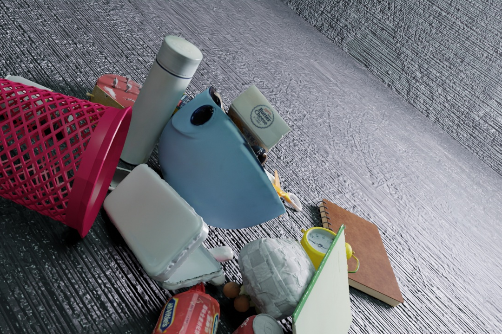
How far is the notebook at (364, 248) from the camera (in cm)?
89.5
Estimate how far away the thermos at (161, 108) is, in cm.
71.4
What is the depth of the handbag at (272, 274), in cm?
60.4
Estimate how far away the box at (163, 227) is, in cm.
59.2
